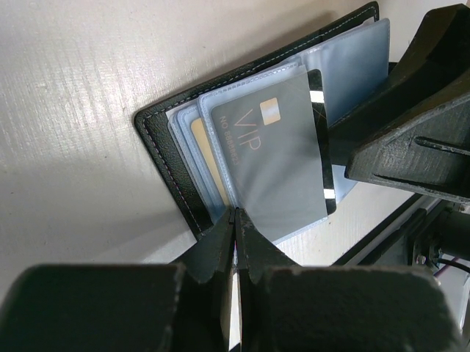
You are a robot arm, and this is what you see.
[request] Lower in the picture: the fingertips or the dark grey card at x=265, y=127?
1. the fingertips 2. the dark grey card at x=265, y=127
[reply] 1.
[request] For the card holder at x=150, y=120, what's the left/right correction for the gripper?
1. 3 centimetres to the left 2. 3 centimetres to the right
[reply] 1.
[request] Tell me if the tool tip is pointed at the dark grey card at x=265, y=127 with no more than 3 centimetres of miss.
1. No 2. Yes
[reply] 1.
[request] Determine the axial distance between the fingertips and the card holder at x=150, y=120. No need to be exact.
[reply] 1 centimetre.
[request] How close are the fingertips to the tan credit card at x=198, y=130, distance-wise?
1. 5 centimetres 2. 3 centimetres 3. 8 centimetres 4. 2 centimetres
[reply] 1.
